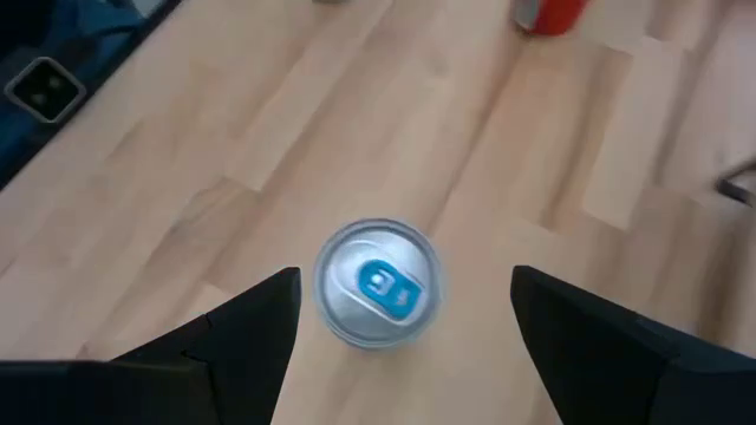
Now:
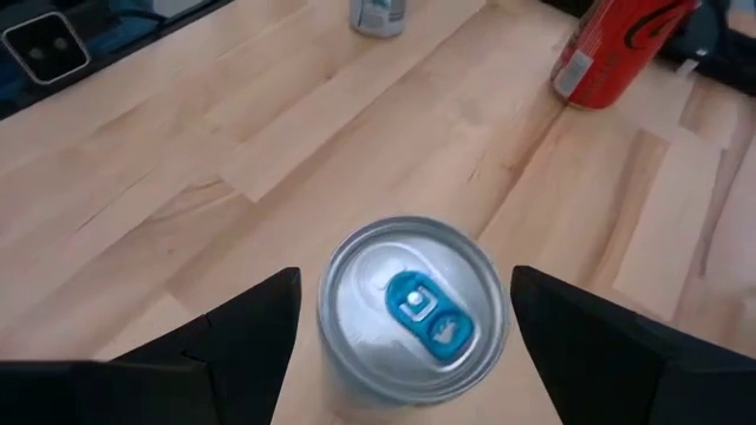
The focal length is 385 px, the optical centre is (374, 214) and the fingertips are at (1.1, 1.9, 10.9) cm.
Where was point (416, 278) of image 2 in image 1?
[377, 264]
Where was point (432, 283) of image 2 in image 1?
[389, 266]
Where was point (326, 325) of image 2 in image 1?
[320, 303]
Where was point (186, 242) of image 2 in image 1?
[211, 238]
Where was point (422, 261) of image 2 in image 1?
[381, 250]
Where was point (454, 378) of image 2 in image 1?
[409, 327]
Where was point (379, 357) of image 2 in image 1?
[357, 322]
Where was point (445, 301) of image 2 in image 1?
[400, 277]
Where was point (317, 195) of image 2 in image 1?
[310, 172]
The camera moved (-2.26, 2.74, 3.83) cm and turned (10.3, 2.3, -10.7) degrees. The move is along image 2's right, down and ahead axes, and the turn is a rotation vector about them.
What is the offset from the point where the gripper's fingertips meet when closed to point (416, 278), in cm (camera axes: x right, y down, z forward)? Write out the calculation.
Same point in image 1: (377, 264)
Lens distortion: small
Corrected for the turn = (377, 264) rotated by (-10.3, -2.3, 10.7) degrees = (345, 335)
Parallax in x = 345 - 416 = -71 px
Pixels from centre = 345 - 374 = -29 px
Depth = (focal length · move right - pixels from centre · move ahead) / parallax = (385 · (-2.26) - (-29) · 3.83) / (-71) = (-870.1 - (-111.07)) / (-71) = -759.03 / (-71) = 10.7 cm
Right of the camera = (x - centre x) · depth / focal length = (416 - 374) · 10.7 / 385 = 1.2 cm
Down from the camera = (y - centre y) · depth / focal length = (278 - 214) · 10.7 / 385 = 1.8 cm
Offset = (right, down, depth) - fingertips = (1.2, 1.8, 10.7) - (1.1, 1.9, 10.9) = (0.1, -0.1, -0.2) cm
Would closing now pinch that exact spot? yes
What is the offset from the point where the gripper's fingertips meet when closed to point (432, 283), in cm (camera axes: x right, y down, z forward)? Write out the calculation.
Same point in image 1: (389, 266)
Lens distortion: small
Corrected for the turn = (389, 266) rotated by (-10.3, -2.3, 10.7) degrees = (357, 339)
Parallax in x = 357 - 432 = -75 px
Pixels from centre = 357 - 374 = -17 px
Depth = (focal length · move right - pixels from centre · move ahead) / parallax = (385 · (-2.26) - (-17) · 3.83) / (-75) = (-870.1 - (-65.11)) / (-75) = -804.99 / (-75) = 10.7 cm
Right of the camera = (x - centre x) · depth / focal length = (432 - 374) · 10.7 / 385 = 1.6 cm
Down from the camera = (y - centre y) · depth / focal length = (283 - 214) · 10.7 / 385 = 1.9 cm
Offset = (right, down, depth) - fingertips = (1.6, 1.9, 10.7) - (1.1, 1.9, 10.9) = (0.5, 0.0, -0.2) cm
Would closing now pinch that exact spot? yes
